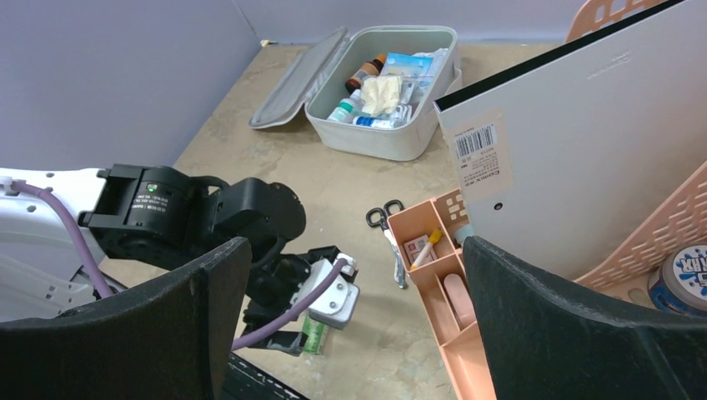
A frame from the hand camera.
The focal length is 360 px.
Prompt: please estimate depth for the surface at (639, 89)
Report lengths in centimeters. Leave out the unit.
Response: 26.5

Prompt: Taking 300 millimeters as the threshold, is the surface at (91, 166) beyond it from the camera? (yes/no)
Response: Yes.

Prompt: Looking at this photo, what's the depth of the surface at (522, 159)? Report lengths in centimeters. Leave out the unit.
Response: 28.2

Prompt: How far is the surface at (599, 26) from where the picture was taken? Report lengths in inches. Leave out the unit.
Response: 12.8

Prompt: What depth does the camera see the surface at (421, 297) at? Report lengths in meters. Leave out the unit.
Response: 0.461

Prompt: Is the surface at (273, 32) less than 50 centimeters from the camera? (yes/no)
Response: No.

